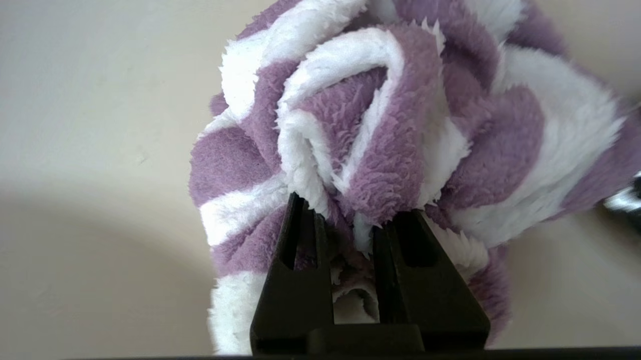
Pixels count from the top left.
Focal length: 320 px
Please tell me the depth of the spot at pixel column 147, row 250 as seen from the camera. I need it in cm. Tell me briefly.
That's 16.3 centimetres.
